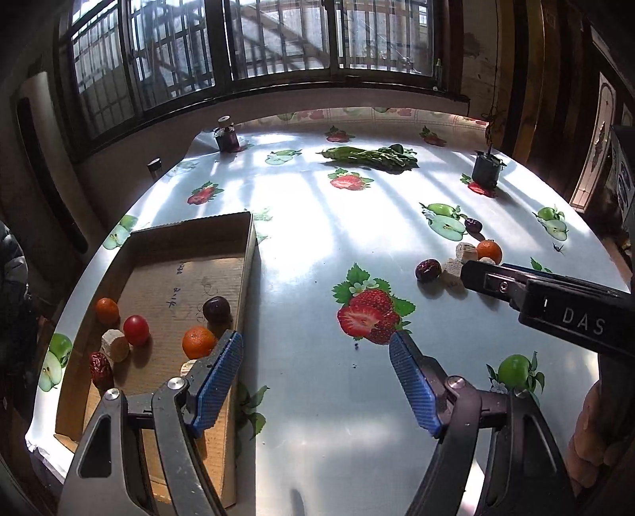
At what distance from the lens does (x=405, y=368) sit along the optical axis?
0.279ft

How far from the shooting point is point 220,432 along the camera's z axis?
0.15 meters

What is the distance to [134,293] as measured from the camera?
0.817ft

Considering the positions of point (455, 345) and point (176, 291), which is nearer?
point (455, 345)

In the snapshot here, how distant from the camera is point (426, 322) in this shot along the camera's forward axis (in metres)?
0.21

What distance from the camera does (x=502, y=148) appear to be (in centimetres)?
101.9

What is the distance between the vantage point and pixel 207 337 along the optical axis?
0.18 m

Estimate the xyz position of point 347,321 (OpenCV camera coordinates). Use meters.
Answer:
(0.028, 0.049, 0.216)

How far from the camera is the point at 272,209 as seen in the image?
0.35 meters

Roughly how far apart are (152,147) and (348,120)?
1.25 metres

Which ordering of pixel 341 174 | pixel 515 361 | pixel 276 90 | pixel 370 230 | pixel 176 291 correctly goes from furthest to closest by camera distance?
pixel 276 90 > pixel 341 174 > pixel 370 230 > pixel 176 291 > pixel 515 361

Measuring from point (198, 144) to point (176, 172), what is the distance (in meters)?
0.14

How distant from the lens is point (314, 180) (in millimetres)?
403

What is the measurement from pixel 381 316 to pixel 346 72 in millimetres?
1337

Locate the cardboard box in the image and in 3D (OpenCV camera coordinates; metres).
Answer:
(248, 254), at (-0.068, -0.014, 0.239)

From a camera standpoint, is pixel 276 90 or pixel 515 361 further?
pixel 276 90

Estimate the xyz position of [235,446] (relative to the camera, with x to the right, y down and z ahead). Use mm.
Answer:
(-60, 131, 137)

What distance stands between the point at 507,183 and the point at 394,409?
53.4cm

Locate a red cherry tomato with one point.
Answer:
[135,329]

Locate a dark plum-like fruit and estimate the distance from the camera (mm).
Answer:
(216,310), 208 mm
